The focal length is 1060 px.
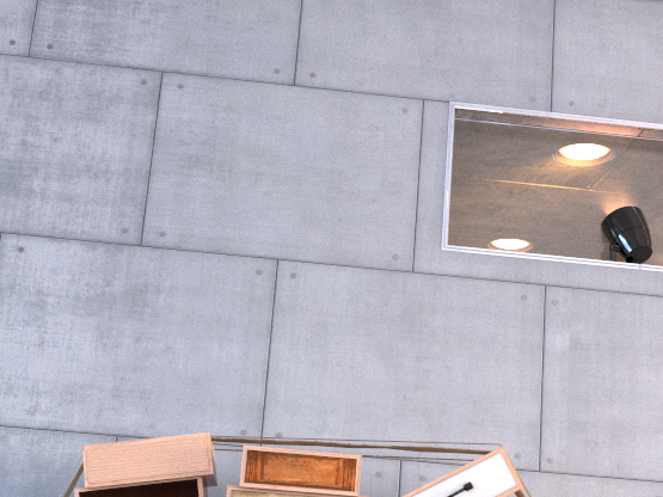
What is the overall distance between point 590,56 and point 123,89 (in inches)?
71.8

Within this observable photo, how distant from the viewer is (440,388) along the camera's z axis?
12.4 feet

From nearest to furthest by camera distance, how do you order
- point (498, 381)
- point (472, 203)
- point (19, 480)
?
1. point (19, 480)
2. point (498, 381)
3. point (472, 203)

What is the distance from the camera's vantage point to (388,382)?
3.79 meters

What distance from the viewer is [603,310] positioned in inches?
155

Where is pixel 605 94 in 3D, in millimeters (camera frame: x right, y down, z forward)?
(1071, -598, 4200)

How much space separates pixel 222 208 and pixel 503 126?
1176 mm

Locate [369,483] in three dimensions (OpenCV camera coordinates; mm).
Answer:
(135, 826, 3672)

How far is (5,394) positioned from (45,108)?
1084mm

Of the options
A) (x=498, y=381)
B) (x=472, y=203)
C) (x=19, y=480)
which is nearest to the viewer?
(x=19, y=480)

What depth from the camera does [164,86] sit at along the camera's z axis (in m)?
4.07

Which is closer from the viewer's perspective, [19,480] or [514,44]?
[19,480]

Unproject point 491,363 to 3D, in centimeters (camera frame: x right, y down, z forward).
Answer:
(58, 42, 384)

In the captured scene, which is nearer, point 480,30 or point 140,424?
point 140,424

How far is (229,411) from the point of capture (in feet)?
12.2

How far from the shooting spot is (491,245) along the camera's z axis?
13.4ft

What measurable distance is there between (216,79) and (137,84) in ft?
0.97

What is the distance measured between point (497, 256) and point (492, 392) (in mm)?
518

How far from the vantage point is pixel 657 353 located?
390 centimetres

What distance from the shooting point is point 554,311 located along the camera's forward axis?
3.92 m

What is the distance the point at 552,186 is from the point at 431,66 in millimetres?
667

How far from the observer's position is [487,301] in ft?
12.8
